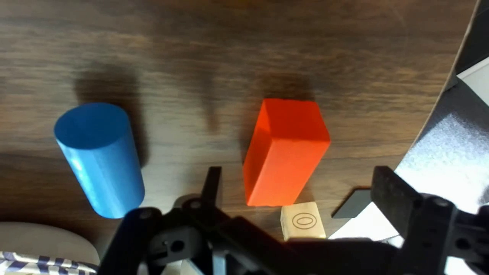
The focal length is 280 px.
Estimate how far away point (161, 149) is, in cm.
16.2
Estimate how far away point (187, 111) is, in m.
0.143
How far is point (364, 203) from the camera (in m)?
0.243
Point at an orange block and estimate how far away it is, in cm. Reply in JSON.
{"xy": [287, 172], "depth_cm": 13.9}
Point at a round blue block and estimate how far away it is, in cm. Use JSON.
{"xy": [101, 160], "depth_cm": 11.9}
